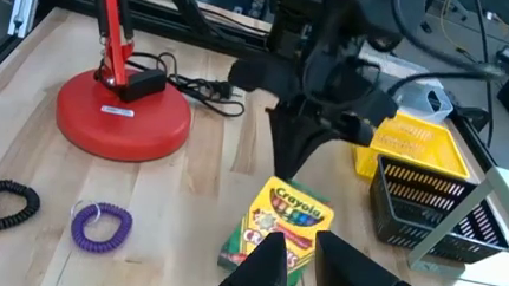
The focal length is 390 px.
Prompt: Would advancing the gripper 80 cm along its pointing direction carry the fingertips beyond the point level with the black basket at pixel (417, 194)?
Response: Yes

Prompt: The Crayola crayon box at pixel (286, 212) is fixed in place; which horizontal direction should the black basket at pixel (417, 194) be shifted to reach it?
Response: Left

